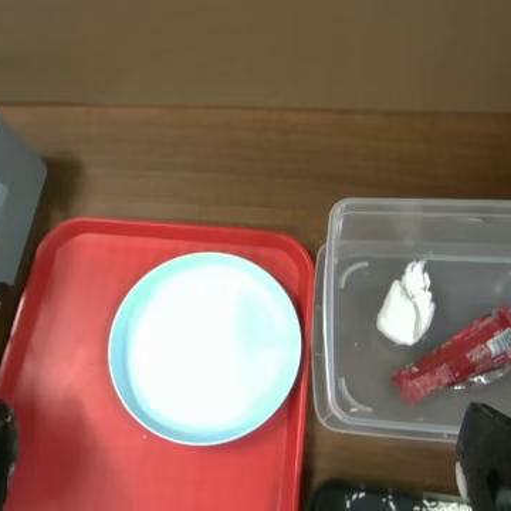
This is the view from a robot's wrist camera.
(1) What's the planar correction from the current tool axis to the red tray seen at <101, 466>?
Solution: left: 5.0 inches / down: 11.1 inches
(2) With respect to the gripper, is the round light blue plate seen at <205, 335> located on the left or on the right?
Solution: left
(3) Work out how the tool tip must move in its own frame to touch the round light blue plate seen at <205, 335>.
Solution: left: 1.3 inches / down: 7.6 inches / forward: 12.3 inches
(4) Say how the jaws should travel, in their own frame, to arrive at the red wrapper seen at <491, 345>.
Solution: right: 9.0 inches / down: 6.9 inches / forward: 10.7 inches
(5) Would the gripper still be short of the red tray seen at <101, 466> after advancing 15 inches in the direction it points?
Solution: no
